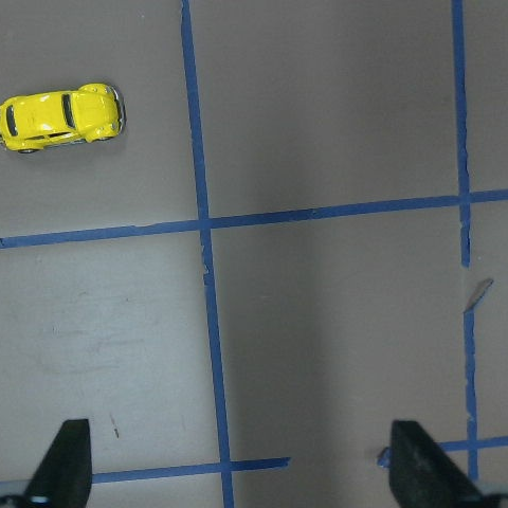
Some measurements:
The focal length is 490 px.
**Question:** how much to nudge the hand left or right for the yellow beetle car located at (37, 122)
Report lengths in centimeters.
**Answer:** Left 15.1cm.

**Question:** How much more forward travel do the fingers need to be level with the yellow beetle car located at (37, 122)? Report lengths in centimeters.
**Answer:** Around 27.2cm.

**Question:** What vertical offset, in the gripper frame, lies between the yellow beetle car located at (37, 122) and the gripper's approach axis? Report lengths in centimeters.
**Answer:** Up 14.1cm.

